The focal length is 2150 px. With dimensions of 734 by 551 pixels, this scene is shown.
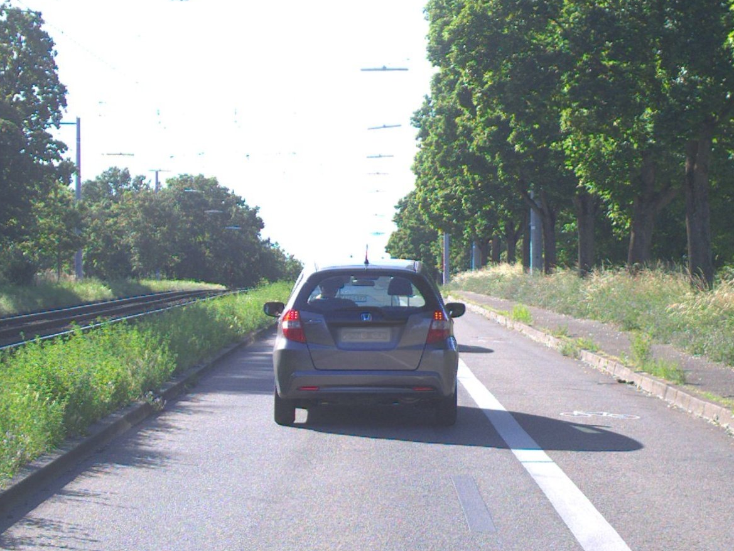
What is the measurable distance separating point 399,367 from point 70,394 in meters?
3.13

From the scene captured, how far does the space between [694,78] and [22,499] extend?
28700 millimetres

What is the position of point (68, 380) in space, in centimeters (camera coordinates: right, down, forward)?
(-230, 80, 1666)

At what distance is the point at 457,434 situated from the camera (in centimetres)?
1853

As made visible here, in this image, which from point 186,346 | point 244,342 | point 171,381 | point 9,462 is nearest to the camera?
point 9,462

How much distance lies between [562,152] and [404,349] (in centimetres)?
4606

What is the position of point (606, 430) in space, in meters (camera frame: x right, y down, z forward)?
(2.14, 1.37, 19.22)

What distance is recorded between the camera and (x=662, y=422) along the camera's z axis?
20417 millimetres

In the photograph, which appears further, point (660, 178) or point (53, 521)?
point (660, 178)

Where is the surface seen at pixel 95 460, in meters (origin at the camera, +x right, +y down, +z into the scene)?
(-1.99, 1.35, 15.79)

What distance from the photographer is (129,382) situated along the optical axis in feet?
63.8

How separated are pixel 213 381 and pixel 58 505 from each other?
12.3m

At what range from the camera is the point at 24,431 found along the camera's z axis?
1455cm

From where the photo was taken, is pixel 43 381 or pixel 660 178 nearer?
pixel 43 381

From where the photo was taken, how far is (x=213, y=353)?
1096 inches

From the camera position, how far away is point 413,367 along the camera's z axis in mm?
18364

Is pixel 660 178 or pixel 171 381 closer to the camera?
pixel 171 381

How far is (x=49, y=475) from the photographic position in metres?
13.8

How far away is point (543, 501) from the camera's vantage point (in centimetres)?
1349

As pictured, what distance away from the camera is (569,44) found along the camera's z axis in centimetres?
4097

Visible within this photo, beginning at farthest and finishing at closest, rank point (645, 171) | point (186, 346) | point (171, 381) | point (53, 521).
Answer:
point (645, 171) > point (186, 346) > point (171, 381) > point (53, 521)

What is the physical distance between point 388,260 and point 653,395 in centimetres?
665

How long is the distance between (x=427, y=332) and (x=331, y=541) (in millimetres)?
7038
